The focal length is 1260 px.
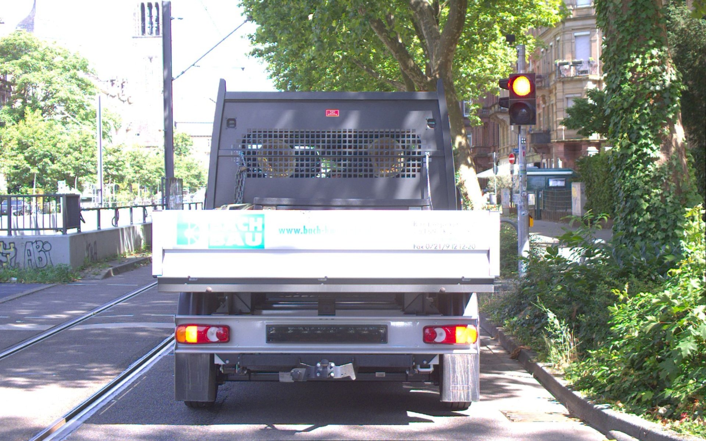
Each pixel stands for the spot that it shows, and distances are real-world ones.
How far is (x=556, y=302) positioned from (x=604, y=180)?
101 ft

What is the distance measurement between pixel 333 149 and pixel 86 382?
106 inches

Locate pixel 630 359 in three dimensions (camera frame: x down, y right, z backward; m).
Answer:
(0.98, 1.93, -8.69)

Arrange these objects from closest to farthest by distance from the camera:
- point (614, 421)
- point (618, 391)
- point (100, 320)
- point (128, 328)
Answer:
point (614, 421)
point (618, 391)
point (128, 328)
point (100, 320)

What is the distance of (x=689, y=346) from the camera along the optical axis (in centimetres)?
771

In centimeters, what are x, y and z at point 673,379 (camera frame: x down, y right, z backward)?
(102, 204, -797)

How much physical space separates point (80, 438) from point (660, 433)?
11.6ft

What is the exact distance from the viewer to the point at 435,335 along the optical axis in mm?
7917

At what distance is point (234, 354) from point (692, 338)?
2.97 metres

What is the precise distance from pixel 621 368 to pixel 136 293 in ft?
37.5

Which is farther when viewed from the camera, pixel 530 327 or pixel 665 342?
pixel 530 327

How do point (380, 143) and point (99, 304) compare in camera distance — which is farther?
point (99, 304)

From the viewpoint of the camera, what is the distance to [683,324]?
8.01 m

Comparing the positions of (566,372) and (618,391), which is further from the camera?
(566,372)

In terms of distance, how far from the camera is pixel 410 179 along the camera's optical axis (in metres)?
9.91

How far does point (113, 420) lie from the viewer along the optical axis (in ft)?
27.3

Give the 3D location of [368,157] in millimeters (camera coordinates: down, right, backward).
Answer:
(-456, 138, -9910)

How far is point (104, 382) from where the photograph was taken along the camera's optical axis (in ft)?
33.2

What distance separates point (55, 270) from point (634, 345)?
15.2 m

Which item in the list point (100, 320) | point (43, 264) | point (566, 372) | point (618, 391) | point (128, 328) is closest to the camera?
point (618, 391)

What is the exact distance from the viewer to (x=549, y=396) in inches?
372

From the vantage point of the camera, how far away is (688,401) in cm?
758

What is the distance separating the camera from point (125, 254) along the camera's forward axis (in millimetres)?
26480
